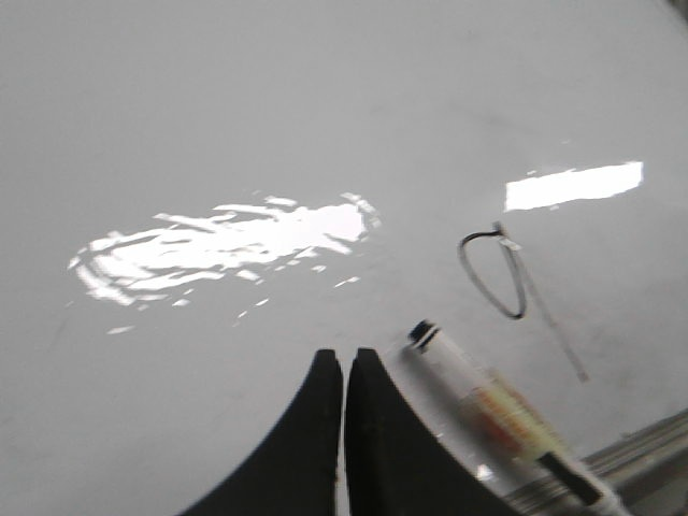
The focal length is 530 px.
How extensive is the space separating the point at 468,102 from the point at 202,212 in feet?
0.736

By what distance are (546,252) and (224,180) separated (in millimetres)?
208

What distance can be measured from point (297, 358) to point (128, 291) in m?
0.079

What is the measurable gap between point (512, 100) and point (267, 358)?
0.970 feet

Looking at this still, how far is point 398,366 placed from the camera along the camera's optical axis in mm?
257

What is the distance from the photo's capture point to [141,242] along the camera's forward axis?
0.798 feet

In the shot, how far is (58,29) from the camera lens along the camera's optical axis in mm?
287

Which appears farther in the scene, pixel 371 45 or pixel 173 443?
pixel 371 45

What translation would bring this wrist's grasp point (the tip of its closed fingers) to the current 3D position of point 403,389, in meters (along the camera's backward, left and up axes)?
(-0.135, -0.028, -0.039)

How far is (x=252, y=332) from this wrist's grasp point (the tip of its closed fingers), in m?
0.131

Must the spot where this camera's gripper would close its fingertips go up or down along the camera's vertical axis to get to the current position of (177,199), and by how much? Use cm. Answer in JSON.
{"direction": "up", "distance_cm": 5.1}

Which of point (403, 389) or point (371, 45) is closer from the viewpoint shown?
point (403, 389)

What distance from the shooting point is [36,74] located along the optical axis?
0.267 metres

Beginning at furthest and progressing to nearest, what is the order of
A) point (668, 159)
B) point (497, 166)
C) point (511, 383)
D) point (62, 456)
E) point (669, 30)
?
point (669, 30) → point (668, 159) → point (497, 166) → point (511, 383) → point (62, 456)

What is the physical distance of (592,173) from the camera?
41.1 cm

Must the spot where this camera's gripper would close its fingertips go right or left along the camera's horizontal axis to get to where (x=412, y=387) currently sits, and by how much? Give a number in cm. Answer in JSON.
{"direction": "right", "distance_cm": 3.3}

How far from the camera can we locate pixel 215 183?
10.72 inches

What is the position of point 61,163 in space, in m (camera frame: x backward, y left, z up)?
(-0.249, 0.132, 0.034)

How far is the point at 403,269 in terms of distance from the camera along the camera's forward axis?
0.943 feet

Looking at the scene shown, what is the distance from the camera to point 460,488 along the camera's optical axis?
0.067m

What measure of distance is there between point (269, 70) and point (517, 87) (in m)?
0.214

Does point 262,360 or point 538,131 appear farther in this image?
point 538,131

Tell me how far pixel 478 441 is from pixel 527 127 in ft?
0.821

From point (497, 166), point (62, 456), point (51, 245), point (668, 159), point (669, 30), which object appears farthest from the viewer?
point (669, 30)

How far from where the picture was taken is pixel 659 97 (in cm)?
50.8

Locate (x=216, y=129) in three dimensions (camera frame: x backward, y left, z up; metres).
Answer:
(-0.290, 0.070, 0.058)

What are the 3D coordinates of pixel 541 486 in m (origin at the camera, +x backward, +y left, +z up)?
(-0.249, -0.092, -0.116)
